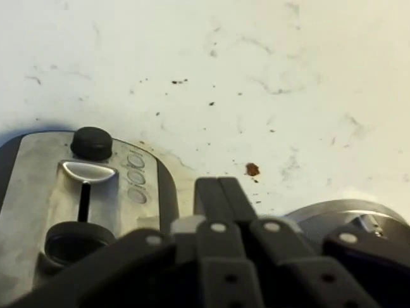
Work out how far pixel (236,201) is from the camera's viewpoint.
15.0cm

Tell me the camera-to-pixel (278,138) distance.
38.3cm

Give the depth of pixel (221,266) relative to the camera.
10.4cm

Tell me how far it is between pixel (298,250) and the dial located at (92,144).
21.4cm

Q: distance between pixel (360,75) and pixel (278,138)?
7.4cm

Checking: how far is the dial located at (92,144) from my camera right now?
30.8cm

